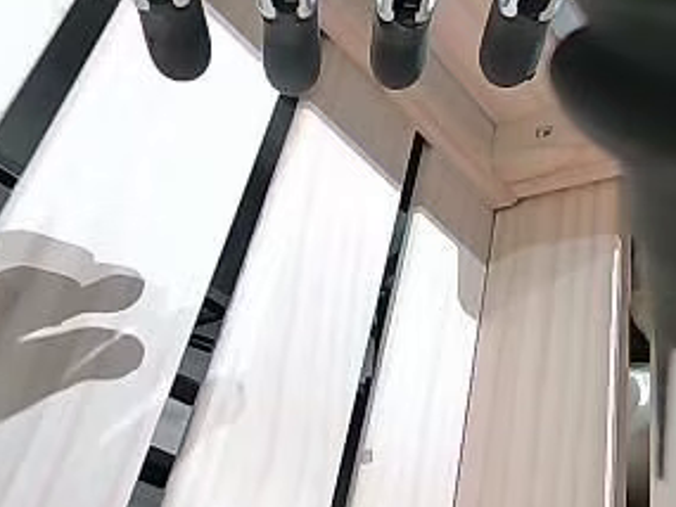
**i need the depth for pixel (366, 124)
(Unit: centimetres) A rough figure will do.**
Pixel (366, 124) sits about 31 centimetres away.

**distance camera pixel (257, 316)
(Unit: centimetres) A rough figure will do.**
About 25 centimetres.

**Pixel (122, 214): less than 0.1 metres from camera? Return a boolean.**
false

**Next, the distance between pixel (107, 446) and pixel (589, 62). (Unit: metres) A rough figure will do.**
Roughly 0.17 metres in a straight line.

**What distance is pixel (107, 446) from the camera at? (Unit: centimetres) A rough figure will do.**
That's 19 centimetres.

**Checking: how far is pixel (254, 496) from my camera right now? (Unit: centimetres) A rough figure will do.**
Around 23 centimetres.

